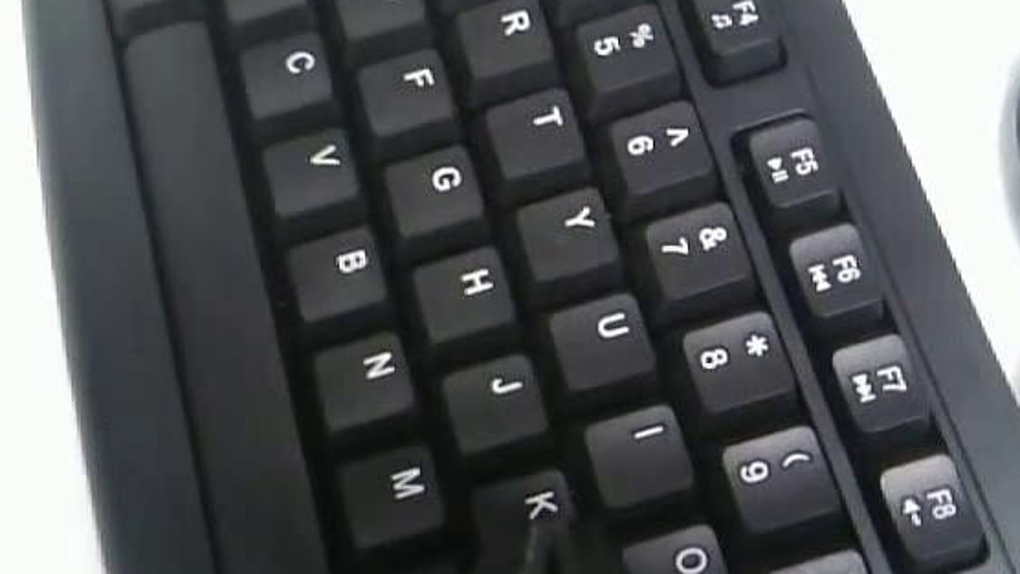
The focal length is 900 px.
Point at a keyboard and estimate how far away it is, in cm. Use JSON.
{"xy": [435, 261], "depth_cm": 14.6}
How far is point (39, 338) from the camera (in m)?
0.163
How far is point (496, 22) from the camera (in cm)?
15.3
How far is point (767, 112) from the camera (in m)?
0.149
